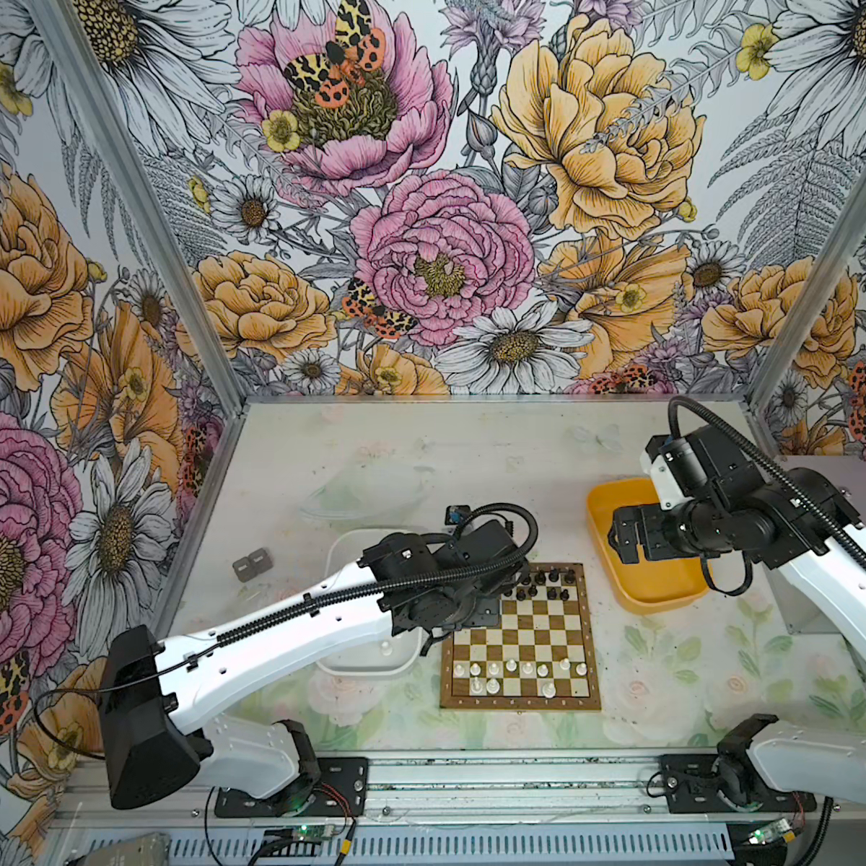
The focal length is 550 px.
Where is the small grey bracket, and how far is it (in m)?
(259, 561), 0.962 m
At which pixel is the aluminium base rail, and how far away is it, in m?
(407, 788), 0.766 m
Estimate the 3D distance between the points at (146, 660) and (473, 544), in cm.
29.1
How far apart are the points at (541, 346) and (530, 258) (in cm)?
21.5
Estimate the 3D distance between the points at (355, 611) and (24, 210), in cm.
68.3
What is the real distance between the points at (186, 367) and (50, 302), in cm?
36.0
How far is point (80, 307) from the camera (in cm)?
79.5
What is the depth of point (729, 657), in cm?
87.8
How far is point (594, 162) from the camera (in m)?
0.905
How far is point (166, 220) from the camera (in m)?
0.963
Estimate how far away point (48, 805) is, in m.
0.722
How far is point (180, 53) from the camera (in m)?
0.787
